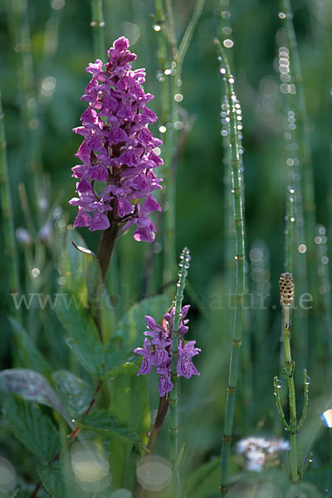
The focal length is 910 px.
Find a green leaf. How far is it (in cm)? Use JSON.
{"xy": [129, 416], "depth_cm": 41.5}
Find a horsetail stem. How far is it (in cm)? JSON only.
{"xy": [238, 272], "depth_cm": 40.5}
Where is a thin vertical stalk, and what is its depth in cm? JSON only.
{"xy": [174, 367], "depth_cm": 38.8}
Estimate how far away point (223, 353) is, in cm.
54.8
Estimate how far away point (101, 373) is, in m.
0.429
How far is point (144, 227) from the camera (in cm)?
41.9
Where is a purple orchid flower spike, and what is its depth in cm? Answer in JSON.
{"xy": [117, 149], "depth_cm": 40.8}
